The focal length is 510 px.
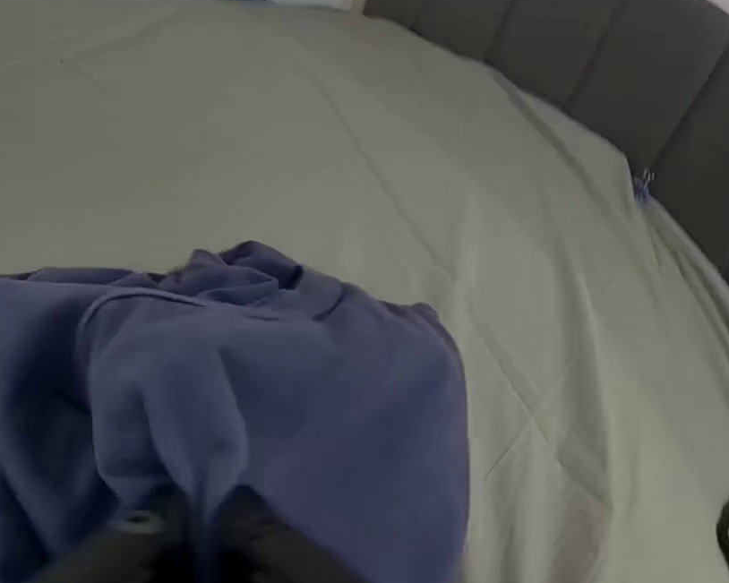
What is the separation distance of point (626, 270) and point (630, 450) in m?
0.22

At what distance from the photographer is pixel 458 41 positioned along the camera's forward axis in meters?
0.79

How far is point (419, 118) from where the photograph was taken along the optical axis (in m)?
0.53

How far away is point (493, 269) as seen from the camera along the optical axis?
14.58 inches

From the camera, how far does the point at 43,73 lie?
0.33 metres

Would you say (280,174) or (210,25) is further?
(210,25)

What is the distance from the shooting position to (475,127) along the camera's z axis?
56.9 centimetres

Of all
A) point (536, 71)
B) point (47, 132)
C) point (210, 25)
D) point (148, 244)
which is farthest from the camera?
point (536, 71)

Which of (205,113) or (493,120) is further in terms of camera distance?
(493,120)

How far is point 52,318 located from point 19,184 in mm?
158

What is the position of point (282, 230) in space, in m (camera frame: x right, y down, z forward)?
(-0.048, -0.036, 0.300)

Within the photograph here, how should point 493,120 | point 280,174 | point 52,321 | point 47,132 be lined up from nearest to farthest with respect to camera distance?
1. point 52,321
2. point 47,132
3. point 280,174
4. point 493,120

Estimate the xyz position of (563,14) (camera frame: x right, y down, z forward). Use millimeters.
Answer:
(317, -385, 655)

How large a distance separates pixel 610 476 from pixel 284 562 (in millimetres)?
271

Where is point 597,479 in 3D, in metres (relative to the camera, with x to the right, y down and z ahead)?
(0.143, 0.107, 0.275)

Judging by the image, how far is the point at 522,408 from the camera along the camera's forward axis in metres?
0.28

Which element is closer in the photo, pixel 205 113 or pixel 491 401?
pixel 491 401

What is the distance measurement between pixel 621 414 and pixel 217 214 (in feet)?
0.97

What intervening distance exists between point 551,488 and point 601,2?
2.152ft

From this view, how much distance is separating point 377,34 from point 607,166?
1.364ft

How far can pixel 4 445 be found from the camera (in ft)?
0.37

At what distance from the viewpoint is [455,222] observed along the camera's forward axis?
0.39 m

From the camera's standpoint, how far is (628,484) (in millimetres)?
285
